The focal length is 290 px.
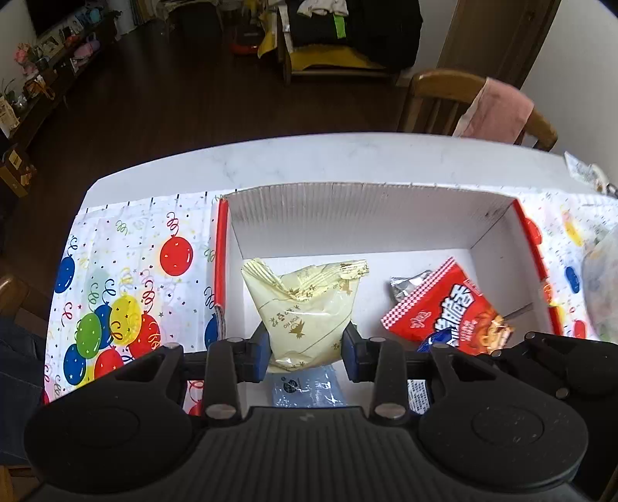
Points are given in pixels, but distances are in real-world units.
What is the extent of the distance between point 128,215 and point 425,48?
83.53 inches

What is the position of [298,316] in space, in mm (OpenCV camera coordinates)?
(-3, 28, 133)

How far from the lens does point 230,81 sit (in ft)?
5.503

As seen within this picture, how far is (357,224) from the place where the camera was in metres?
0.261

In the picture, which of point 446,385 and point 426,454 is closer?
point 426,454

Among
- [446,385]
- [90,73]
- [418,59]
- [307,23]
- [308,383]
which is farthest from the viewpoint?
[90,73]

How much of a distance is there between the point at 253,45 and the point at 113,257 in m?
2.238

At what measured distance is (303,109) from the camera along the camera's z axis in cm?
152.0

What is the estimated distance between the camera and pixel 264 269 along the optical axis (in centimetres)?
14.0

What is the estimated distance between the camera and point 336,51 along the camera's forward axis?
141.5 cm

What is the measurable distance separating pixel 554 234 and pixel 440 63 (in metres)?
1.980

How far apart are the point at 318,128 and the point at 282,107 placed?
29.1 cm

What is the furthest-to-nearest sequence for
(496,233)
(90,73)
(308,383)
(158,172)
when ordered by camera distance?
1. (90,73)
2. (158,172)
3. (496,233)
4. (308,383)

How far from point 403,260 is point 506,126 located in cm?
58.0

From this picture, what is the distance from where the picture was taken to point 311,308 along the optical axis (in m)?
0.136

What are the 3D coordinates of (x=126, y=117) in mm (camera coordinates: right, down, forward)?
(-1222, -953, 1522)

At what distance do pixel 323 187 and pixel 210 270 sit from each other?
15.4 cm

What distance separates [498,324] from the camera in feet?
0.688

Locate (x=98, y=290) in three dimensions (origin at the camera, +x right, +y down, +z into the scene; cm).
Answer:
(-24.4, 4.0, 27.5)

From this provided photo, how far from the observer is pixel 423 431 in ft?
0.165

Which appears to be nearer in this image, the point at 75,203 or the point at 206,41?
the point at 75,203

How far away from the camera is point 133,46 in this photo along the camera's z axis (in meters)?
2.196

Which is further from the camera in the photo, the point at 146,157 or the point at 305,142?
the point at 146,157
